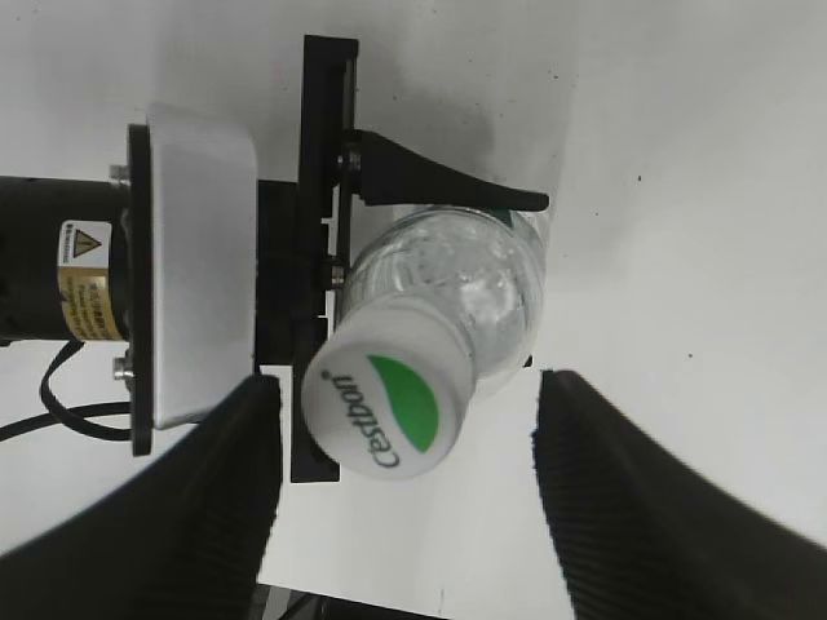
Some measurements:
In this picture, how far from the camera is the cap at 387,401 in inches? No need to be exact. Approximately 5 inches
